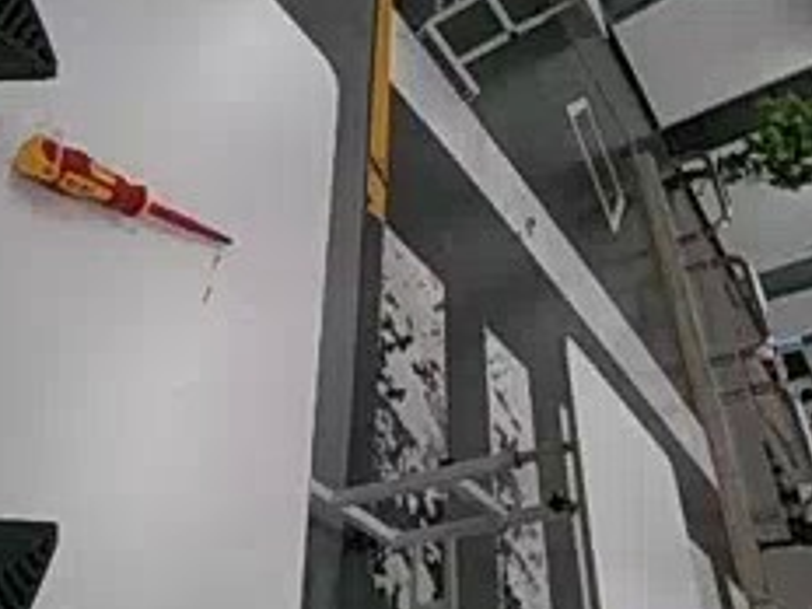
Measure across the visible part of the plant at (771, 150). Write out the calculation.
Physical size: about 82.4 cm
Opposite edges: (765, 181), (784, 96)
Apparent size = sqrt((784 - 765)^2 + (181 - 96)^2) = 87 px
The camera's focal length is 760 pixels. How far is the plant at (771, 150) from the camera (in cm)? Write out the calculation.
Distance from the camera = focal length * physical size / apparent size = 760 * 82.4 / 87 = 719.8 cm
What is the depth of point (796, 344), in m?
8.382
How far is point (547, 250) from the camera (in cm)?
415.5
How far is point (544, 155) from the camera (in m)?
4.857
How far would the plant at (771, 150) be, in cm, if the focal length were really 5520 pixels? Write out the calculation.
Distance from the camera = focal length * physical size / apparent size = 5520 * 82.4 / 87 = 5228.1 cm
